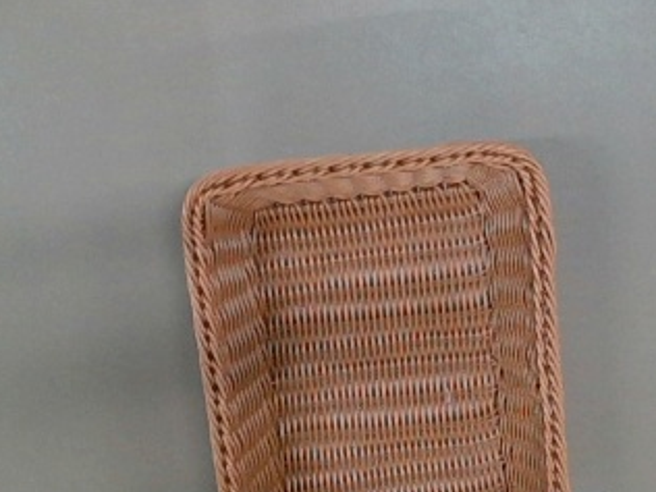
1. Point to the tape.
not in this picture
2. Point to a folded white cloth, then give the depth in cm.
folded white cloth not found
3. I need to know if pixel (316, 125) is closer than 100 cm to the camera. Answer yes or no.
yes
